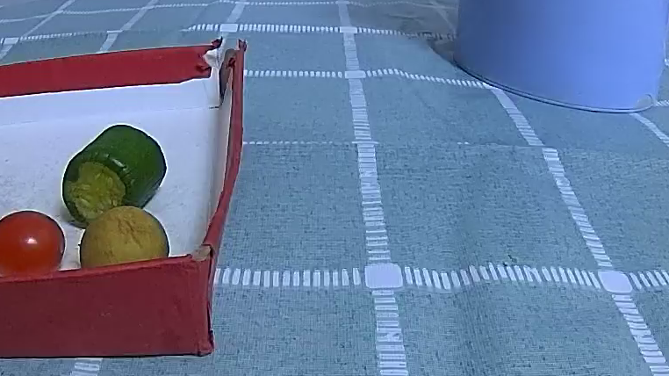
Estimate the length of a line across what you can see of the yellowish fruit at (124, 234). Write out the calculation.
Real span: about 2.7 cm
Opposite edges: (80, 240), (163, 229)
Span in pixels = sqrt((163 - 80)^2 + (240 - 229)^2) = 84 px
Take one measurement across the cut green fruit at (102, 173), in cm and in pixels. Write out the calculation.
Real span: about 4.0 cm
Opposite edges: (62, 188), (163, 153)
Span in pixels = sqrt((163 - 62)^2 + (188 - 153)^2) = 107 px
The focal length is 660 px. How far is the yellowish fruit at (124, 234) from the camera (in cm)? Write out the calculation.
Distance from the camera = focal length * real span / span in pixels = 660 * 2.7 / 84 = 21.2 cm
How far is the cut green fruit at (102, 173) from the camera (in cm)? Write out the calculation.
Distance from the camera = focal length * real span / span in pixels = 660 * 4.0 / 107 = 24.7 cm
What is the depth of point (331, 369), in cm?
18.7
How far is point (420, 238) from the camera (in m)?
0.240
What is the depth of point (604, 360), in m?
0.184
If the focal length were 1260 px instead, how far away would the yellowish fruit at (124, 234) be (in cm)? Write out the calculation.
Distance from the camera = focal length * real span / span in pixels = 1260 * 2.7 / 84 = 40.5 cm
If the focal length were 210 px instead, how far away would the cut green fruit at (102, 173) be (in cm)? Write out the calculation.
Distance from the camera = focal length * real span / span in pixels = 210 * 4.0 / 107 = 7.9 cm
